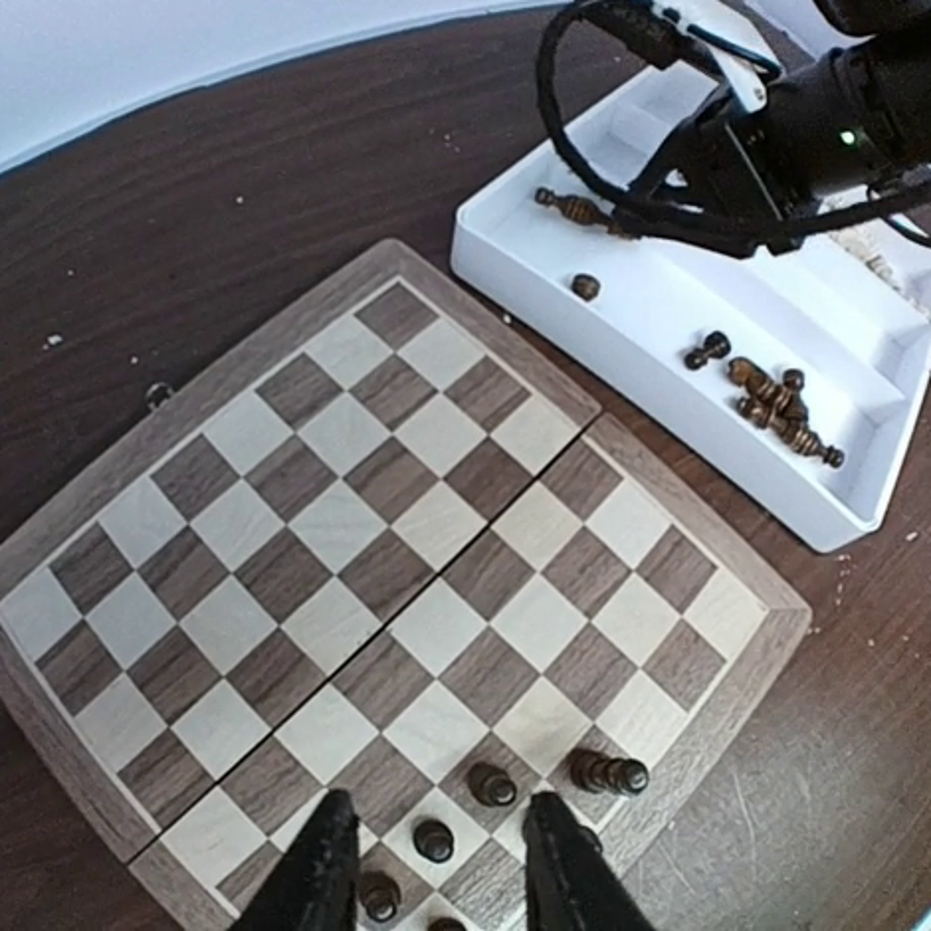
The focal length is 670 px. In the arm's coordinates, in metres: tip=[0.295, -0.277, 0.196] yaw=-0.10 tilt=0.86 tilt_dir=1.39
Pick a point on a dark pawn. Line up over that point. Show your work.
Dark pawn: pixel (434, 842)
Going straight down, the gripper lands at: (407, 786)
Gap right in the picture: about 0.010 m
Gap up in the picture: about -0.021 m
Picture right, in the arm's axes = (cos(yaw), sin(yaw)) = (cos(-0.10), sin(-0.10)) = (0.995, -0.100)
Picture up, in the arm's axes = (-sin(yaw), cos(yaw)) = (0.100, 0.995)
Move = gap right * picture right + gap up * picture up = 0.010 * (0.995, -0.100) + (-0.021) * (0.100, 0.995) = (0.008, -0.022) m
New position = tip + move = (0.295, -0.277) + (0.008, -0.022) = (0.303, -0.299) m
Length of the move = sqrt(0.008^2 + (-0.022)^2) = 0.023 m
Lined up to begin with (within 0.02 m)? 0.023 >= 0.02, so no
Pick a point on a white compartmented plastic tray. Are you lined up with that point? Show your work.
White compartmented plastic tray: pixel (809, 308)
Going straight down, the gripper lands at: (407, 786)
Gap right in the picture: about 0.252 m
Gap up in the picture: about 0.266 m
Picture right, in the arm's axes = (cos(yaw), sin(yaw)) = (cos(-0.10), sin(-0.10)) = (0.995, -0.100)
Picture up, in the arm's axes = (-sin(yaw), cos(yaw)) = (0.100, 0.995)
Move = gap right * picture right + gap up * picture up = 0.252 * (0.995, -0.100) + 0.266 * (0.100, 0.995) = (0.277, 0.239) m
New position = tip + move = (0.295, -0.277) + (0.277, 0.239) = (0.572, -0.038) m
Length of the move = sqrt(0.277^2 + 0.239^2) = 0.366 m
Lined up (within 0.02 m)? 0.366 >= 0.02, so no
